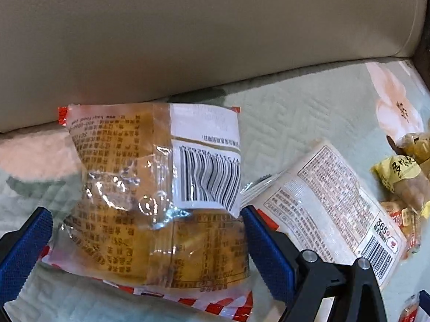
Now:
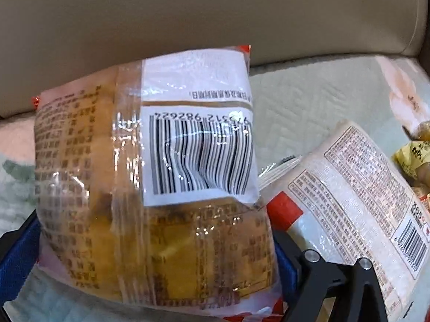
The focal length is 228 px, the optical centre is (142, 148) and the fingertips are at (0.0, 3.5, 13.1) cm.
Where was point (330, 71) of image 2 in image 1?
[315, 84]
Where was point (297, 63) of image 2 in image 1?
[283, 77]
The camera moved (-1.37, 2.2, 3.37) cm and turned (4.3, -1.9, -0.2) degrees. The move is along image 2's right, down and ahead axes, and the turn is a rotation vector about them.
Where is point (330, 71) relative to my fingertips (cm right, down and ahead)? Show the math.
Match in image 1: (315, 84)
Lens distortion: too large to triangulate
Depth ≈ 15.0 cm
Right of the camera ≈ 17.9 cm
Down from the camera ≈ -7.2 cm
From the fingertips = (right, down, depth) - fingertips = (17.9, -7.2, 15.0) - (0.0, 3.5, 13.1) = (17.9, -10.7, 1.9) cm
Would the fingertips close on that exact spot? no
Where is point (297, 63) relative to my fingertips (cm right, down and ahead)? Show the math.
Match in image 1: (283, 77)
Lens distortion: too large to triangulate
Depth ≈ 16.1 cm
Right of the camera ≈ 14.2 cm
Down from the camera ≈ -7.7 cm
From the fingertips = (right, down, depth) - fingertips = (14.2, -7.7, 16.1) - (0.0, 3.5, 13.1) = (14.2, -11.2, 3.0) cm
Would the fingertips close on that exact spot? no
